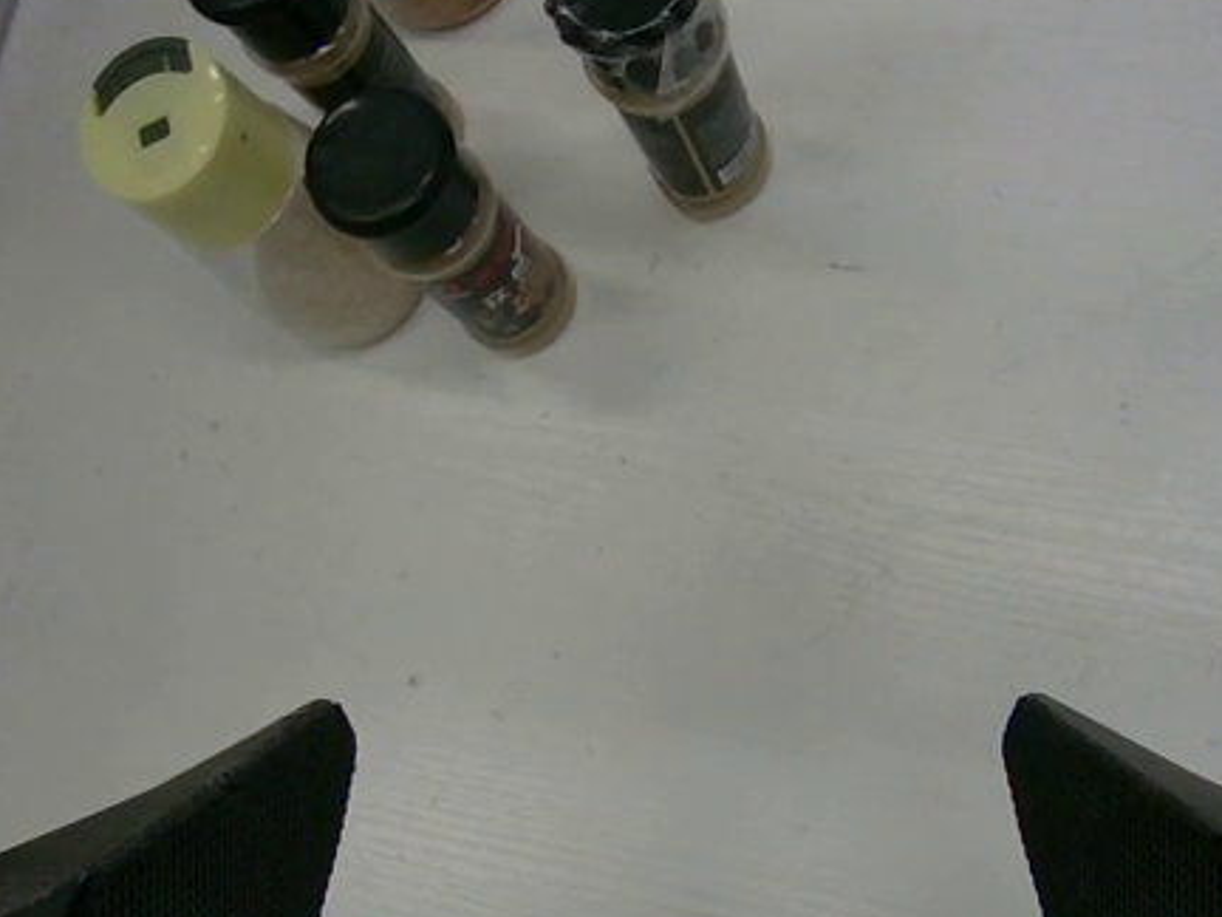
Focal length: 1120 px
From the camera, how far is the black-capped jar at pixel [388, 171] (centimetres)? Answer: About 27.3 centimetres.
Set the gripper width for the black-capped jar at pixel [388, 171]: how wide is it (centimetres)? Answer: Something like 3.5 centimetres.
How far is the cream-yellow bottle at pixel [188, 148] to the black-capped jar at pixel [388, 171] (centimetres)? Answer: Around 5.9 centimetres, point to point.
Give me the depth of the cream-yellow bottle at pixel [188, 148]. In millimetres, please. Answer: 287 millimetres.
